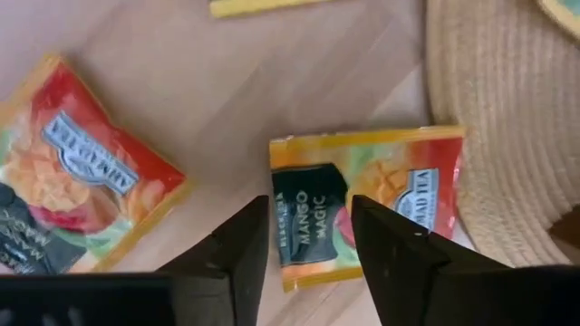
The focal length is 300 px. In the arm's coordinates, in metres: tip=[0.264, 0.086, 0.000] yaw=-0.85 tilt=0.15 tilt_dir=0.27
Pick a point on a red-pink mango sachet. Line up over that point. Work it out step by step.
Red-pink mango sachet: at (341, 186)
Where the gripper would land: (314, 206)
Offset right in the picture ≈ 0.010 m
Offset up in the picture ≈ 0.008 m
Picture right, in the arm's axes = (cos(yaw), sin(yaw)) = (cos(-0.85), sin(-0.85)) = (0.660, -0.751)
Picture up, in the arm's axes = (-sin(yaw), cos(yaw)) = (0.751, 0.660)
Move = offset right × picture right + offset up × picture up = 0.010 × (0.660, -0.751) + 0.008 × (0.751, 0.660) = (0.013, -0.002) m
Goal = tip + move = (0.264, 0.086) + (0.013, -0.002) = (0.277, 0.084) m
Distance to move = √(0.013² + (-0.002)²) = 0.013 m
Lined up before moving (within 0.02 m)? 0.013 < 0.02, so yes
